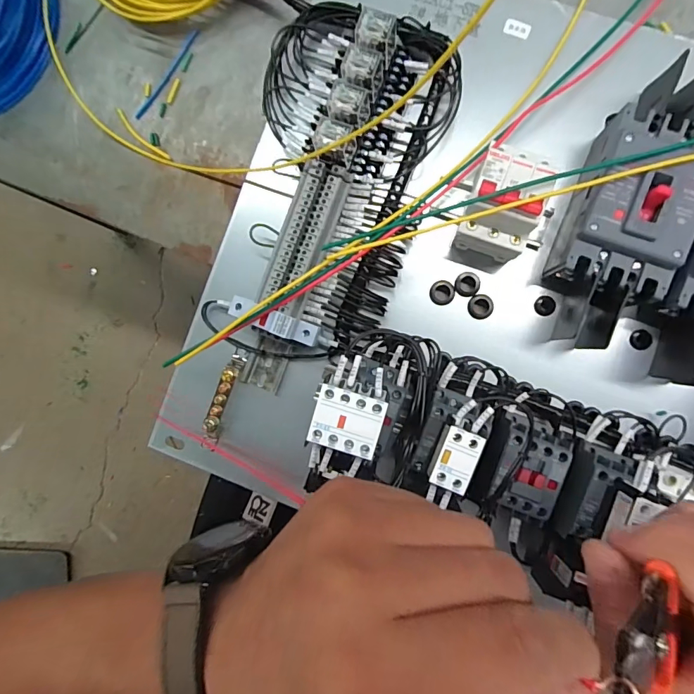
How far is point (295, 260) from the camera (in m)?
0.350
